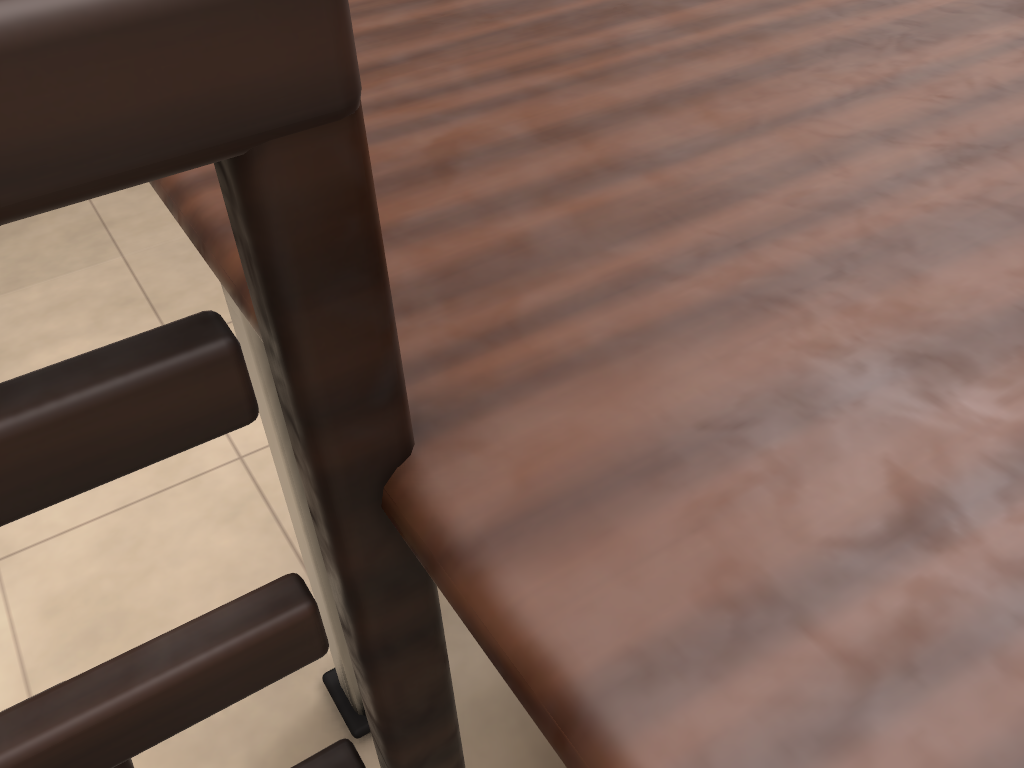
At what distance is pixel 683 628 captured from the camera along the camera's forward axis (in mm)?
274

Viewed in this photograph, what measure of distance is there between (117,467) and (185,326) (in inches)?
1.83

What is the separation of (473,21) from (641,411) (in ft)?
1.418

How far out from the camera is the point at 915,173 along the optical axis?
0.474 metres

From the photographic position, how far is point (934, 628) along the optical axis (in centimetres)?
27.0

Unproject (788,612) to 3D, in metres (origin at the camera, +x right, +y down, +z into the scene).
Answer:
(0.082, 0.068, 0.276)

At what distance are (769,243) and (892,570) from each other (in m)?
0.189

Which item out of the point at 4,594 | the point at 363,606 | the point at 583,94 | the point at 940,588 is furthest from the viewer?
the point at 4,594

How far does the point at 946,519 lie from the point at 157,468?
1.339 metres

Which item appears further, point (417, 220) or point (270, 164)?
point (417, 220)

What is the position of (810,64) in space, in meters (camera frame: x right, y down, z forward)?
(0.188, -0.202, 0.586)

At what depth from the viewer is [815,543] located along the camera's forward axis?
0.970 ft

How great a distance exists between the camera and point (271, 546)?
1314 mm

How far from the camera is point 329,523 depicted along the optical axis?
337 millimetres

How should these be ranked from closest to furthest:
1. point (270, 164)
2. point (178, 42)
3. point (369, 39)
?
1. point (178, 42)
2. point (270, 164)
3. point (369, 39)

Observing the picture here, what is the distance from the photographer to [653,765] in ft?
0.798

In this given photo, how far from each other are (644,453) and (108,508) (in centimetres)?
124.8

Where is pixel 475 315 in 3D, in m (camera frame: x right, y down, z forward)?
(-0.016, -0.029, 0.398)

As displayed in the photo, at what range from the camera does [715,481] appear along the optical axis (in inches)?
12.52

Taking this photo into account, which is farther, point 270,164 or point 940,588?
point 940,588

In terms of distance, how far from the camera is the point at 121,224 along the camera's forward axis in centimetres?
203.0

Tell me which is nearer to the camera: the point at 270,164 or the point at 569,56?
the point at 270,164

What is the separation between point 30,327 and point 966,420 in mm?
1777
